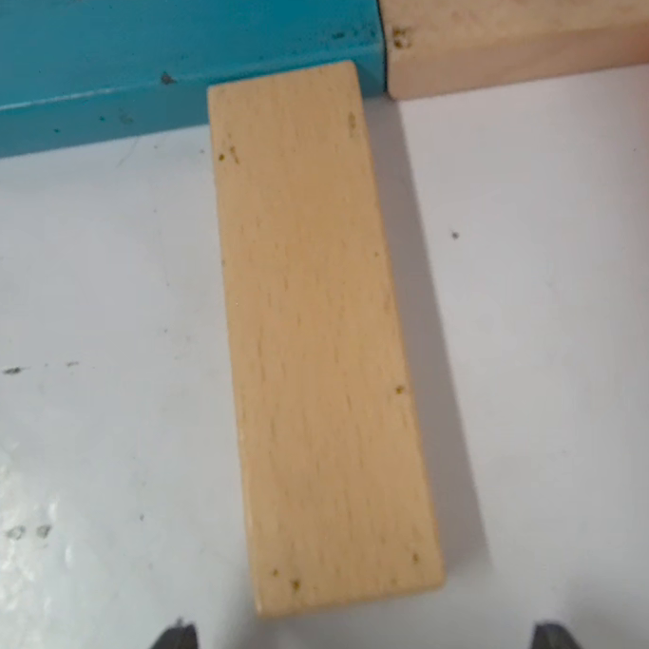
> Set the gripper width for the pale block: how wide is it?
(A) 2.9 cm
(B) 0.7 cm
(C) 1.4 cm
(A)
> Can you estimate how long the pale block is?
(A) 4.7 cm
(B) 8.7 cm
(B)
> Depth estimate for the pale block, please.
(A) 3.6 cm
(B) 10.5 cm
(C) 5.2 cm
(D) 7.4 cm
(B)
